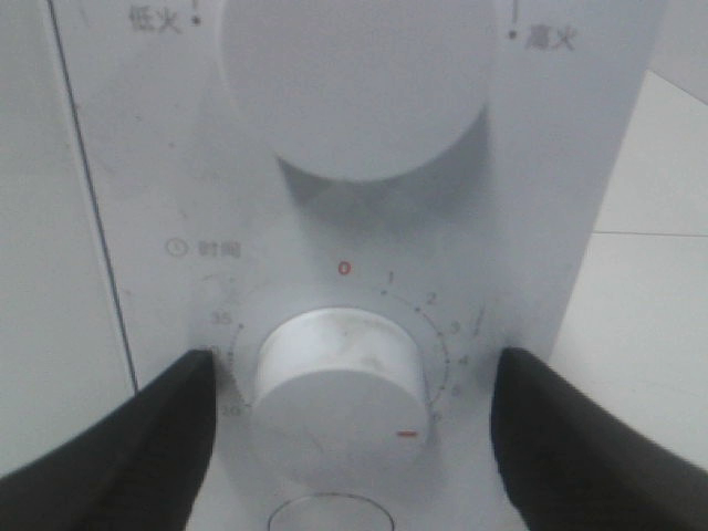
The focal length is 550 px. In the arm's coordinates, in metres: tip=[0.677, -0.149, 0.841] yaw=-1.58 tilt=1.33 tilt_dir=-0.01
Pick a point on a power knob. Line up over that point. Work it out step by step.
Power knob: pixel (354, 87)
Spot straight below the gripper: (355, 386)
Error right in the picture: about -0.002 m
Error up in the picture: about -0.004 m
Picture right, in the arm's axes = (cos(yaw), sin(yaw)) = (cos(-1.58), sin(-1.58)) = (-0.009, -1.000)
Picture up, in the arm's axes = (-sin(yaw), cos(yaw)) = (1.000, -0.009)
Move = error right * picture right + error up * picture up = -0.002 * (-0.009, -1.000) + (-0.004) * (1.000, -0.009) = (-0.004, 0.002) m
Goal = tip + move = (0.677, -0.149) + (-0.004, 0.002) = (0.673, -0.147) m
Length of the move = sqrt((-0.004)^2 + 0.002^2) = 0.004 m
Lined up already (within 0.02 m)? 0.004 < 0.02, so yes
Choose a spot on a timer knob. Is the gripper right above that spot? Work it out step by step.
Timer knob: pixel (340, 381)
Spot straight below the gripper: (355, 386)
Error right in the picture: about -0.004 m
Error up in the picture: about -0.010 m
Picture right, in the arm's axes = (cos(yaw), sin(yaw)) = (cos(-1.58), sin(-1.58)) = (-0.009, -1.000)
Picture up, in the arm's axes = (-sin(yaw), cos(yaw)) = (1.000, -0.009)
Move = error right * picture right + error up * picture up = -0.004 * (-0.009, -1.000) + (-0.010) * (1.000, -0.009) = (-0.010, 0.004) m
Goal = tip + move = (0.677, -0.149) + (-0.010, 0.004) = (0.667, -0.145) m
Length of the move = sqrt((-0.010)^2 + 0.004^2) = 0.011 m
Lined up (within 0.02 m)? 0.011 < 0.02, so yes
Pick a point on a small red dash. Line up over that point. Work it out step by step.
Small red dash: pixel (406, 434)
Spot straight below the gripper: (355, 386)
Error right in the picture: about 0.010 m
Error up in the picture: about -0.011 m
Picture right, in the arm's axes = (cos(yaw), sin(yaw)) = (cos(-1.58), sin(-1.58)) = (-0.009, -1.000)
Picture up, in the arm's axes = (-sin(yaw), cos(yaw)) = (1.000, -0.009)
Move = error right * picture right + error up * picture up = 0.010 * (-0.009, -1.000) + (-0.011) * (1.000, -0.009) = (-0.011, -0.010) m
Goal = tip + move = (0.677, -0.149) + (-0.011, -0.010) = (0.666, -0.159) m
Length of the move = sqrt((-0.011)^2 + (-0.010)^2) = 0.015 m
Lined up already (within 0.02 m)? 0.015 < 0.02, so yes
